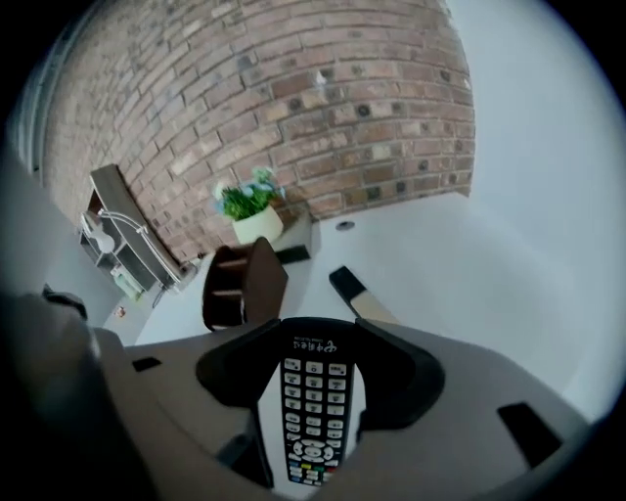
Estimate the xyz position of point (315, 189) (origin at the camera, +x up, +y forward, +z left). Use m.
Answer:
(0.185, 0.439, 0.004)

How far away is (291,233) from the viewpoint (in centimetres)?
38.7

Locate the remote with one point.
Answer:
[311,406]

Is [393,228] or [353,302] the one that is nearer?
[353,302]

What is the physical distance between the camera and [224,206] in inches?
11.72

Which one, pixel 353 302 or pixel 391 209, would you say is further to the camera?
pixel 391 209

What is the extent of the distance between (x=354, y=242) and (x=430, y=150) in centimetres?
40.5

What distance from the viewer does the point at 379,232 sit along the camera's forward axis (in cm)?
37.3

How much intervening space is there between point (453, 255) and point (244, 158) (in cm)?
58.7

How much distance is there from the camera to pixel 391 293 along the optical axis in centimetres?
23.7

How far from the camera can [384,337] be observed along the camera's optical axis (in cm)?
6.4

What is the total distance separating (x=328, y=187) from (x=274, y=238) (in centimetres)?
22.6

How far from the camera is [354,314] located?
228 millimetres

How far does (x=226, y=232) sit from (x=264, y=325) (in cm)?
54.3

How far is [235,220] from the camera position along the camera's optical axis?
352 mm

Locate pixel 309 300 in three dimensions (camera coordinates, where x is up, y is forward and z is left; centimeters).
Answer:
(-9.8, 27.3, 1.3)

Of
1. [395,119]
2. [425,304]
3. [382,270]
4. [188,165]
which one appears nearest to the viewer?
[425,304]

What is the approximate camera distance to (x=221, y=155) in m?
0.354
